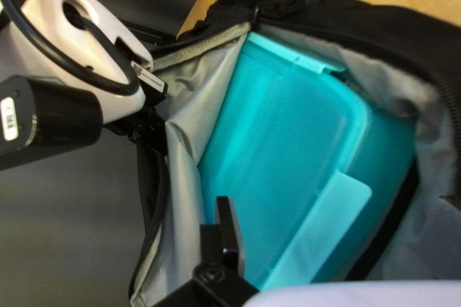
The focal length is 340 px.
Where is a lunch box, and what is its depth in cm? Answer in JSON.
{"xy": [288, 137], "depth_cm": 24.1}
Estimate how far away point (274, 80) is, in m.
0.259
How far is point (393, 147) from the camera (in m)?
0.209
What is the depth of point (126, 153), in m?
0.749
